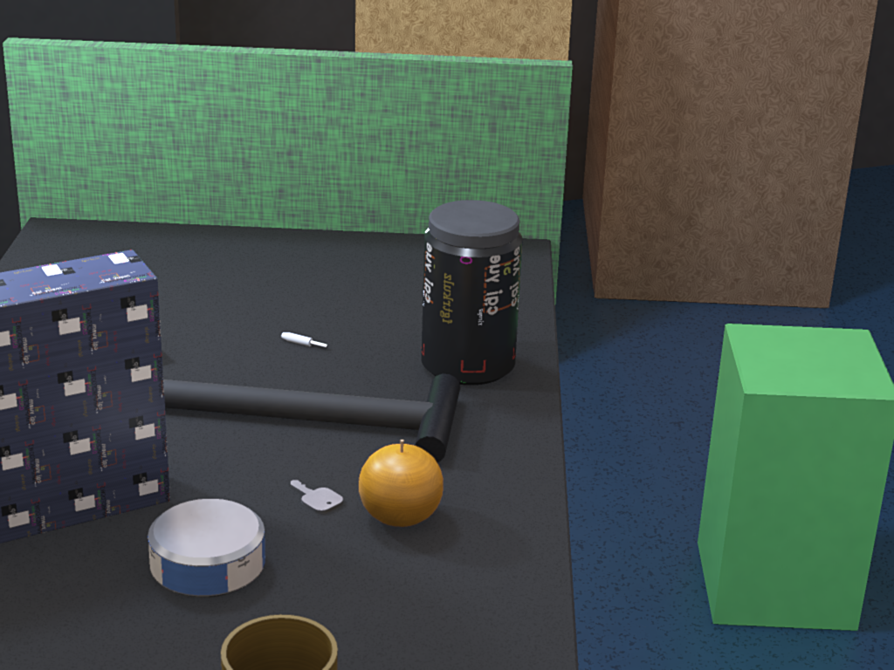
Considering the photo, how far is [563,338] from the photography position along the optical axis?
11.431 feet

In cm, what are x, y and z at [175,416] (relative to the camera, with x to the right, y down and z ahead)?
(-23.7, 7.1, 136.7)

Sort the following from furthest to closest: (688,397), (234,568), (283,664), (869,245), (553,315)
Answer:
(869,245)
(688,397)
(553,315)
(234,568)
(283,664)

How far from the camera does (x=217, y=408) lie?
136.3 centimetres

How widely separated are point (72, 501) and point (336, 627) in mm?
242

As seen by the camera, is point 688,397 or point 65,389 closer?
point 65,389

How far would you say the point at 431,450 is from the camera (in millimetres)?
1305

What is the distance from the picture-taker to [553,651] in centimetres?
109.6

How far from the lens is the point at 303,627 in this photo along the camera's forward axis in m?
0.98

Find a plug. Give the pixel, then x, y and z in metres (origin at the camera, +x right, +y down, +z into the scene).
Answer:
(302, 340), at (-0.137, 0.005, 1.490)

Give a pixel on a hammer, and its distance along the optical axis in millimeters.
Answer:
[329, 407], 1350 millimeters

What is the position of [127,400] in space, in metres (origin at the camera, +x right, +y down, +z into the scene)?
(-0.243, 0.050, 1.190)

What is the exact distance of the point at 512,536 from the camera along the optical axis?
1.22 m

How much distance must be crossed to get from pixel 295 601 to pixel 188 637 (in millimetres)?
84

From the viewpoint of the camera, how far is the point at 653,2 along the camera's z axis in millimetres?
3343

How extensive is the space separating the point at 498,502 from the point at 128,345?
12.59 inches

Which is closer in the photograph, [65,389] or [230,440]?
[65,389]

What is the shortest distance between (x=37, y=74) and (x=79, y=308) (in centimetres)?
61.6

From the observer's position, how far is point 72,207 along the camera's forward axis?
68.49 inches
